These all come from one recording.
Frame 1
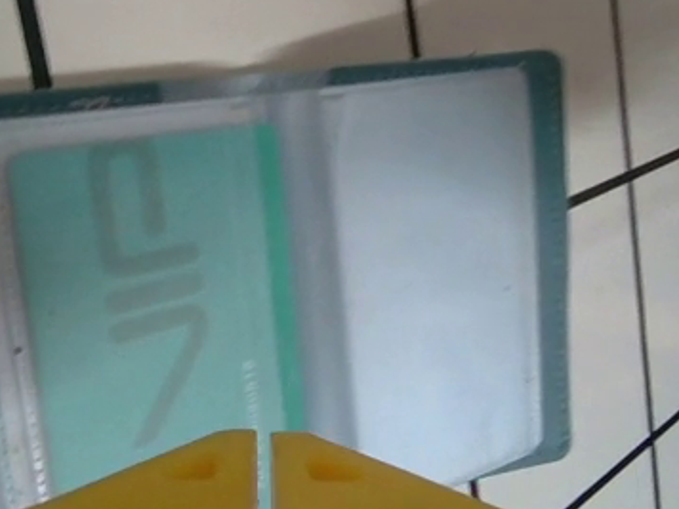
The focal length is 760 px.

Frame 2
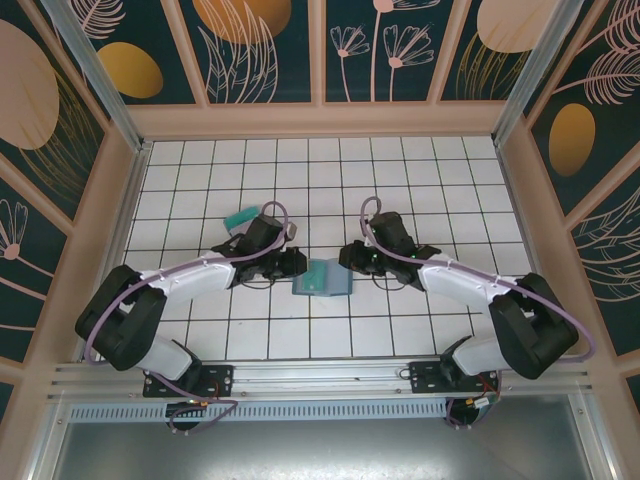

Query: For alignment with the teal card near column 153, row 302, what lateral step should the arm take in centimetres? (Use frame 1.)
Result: 2.0 cm to the left, more or less.
